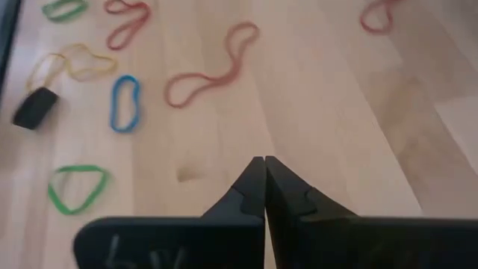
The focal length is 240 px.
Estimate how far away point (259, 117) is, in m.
0.236
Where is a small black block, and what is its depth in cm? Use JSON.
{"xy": [35, 107], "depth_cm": 28.0}
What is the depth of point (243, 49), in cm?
27.1
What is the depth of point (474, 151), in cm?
18.9
